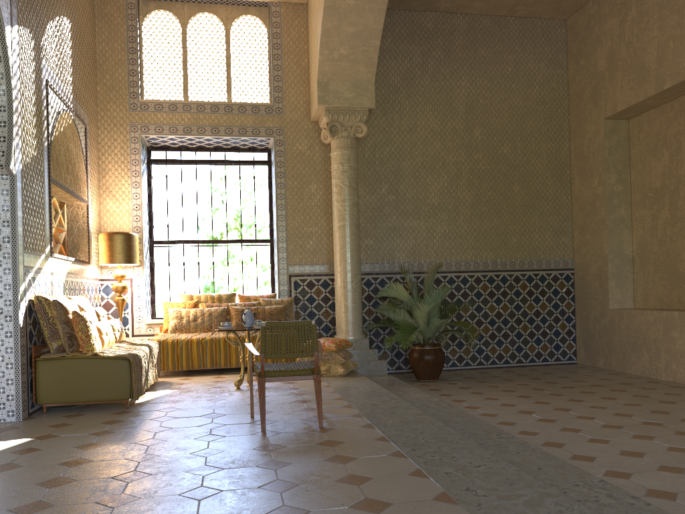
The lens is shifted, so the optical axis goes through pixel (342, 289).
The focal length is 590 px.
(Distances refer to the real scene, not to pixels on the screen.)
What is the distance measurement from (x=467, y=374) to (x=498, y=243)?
3.22m

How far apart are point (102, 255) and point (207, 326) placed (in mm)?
2431

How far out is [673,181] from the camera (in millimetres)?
11883

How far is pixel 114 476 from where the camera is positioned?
5017mm

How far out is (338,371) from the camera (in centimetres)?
1064

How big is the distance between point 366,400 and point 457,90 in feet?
28.5

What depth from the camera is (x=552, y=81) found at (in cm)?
1430

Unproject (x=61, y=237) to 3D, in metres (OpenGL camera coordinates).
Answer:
(-4.98, 0.93, -10.48)

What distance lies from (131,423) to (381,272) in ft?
24.5

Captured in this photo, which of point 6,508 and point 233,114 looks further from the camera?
point 233,114

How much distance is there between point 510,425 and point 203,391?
4725mm

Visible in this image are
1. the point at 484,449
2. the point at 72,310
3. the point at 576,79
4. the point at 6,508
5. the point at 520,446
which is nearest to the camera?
the point at 6,508

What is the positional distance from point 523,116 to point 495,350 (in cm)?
561

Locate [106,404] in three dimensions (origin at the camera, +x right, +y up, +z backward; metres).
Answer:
(-3.40, -1.64, -8.51)

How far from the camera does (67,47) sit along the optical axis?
1022cm

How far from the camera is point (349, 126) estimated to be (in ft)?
40.7

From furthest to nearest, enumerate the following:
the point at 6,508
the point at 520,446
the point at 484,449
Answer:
the point at 520,446, the point at 484,449, the point at 6,508

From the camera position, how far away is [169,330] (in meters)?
11.9

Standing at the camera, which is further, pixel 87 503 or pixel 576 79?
pixel 576 79

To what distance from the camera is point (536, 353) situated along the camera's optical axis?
1415 cm

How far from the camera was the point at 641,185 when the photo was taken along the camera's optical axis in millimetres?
12811

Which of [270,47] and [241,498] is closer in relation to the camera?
[241,498]

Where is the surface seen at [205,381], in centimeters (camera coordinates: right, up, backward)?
(-244, -163, -1052)
